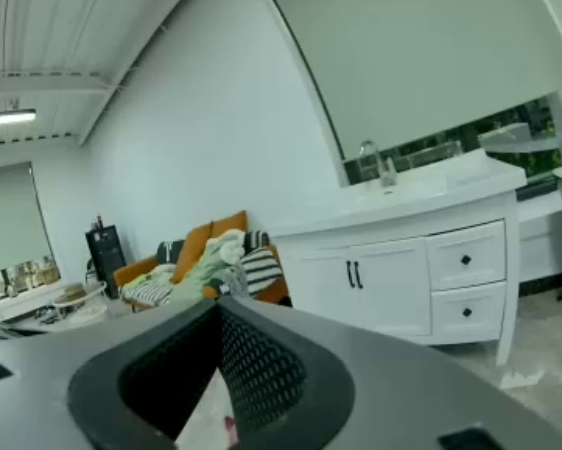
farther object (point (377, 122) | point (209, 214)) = point (209, 214)
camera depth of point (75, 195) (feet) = 10.4
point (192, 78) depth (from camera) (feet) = 5.5
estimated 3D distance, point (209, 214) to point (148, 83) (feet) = 5.3
